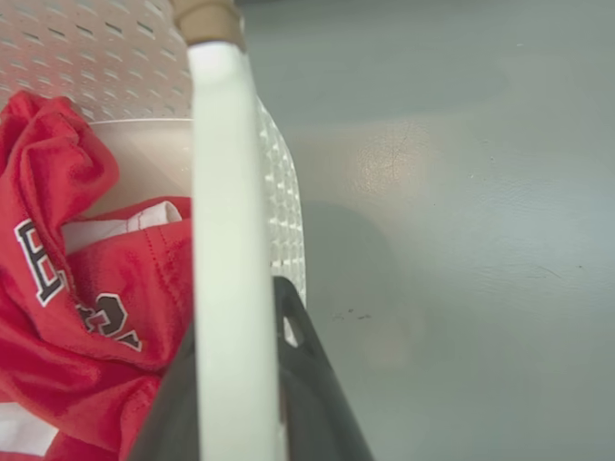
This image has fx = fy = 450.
Input: If I'm looking through this camera, how far away is pixel (6, 246)? I need it in centimeters. Answer in a sentence.
Output: The depth of pixel (6, 246) is 13.2 centimetres.
Input: Estimate depth: pixel (33, 248). I need it in centimeters. Answer in a sentence.
Output: From the lens, pixel (33, 248) is about 13.4 centimetres away.
Input: what depth is pixel (83, 379) at
I need it in centimeters. Answer in a sentence.
Output: The distance between the lens and pixel (83, 379) is 13.6 centimetres.
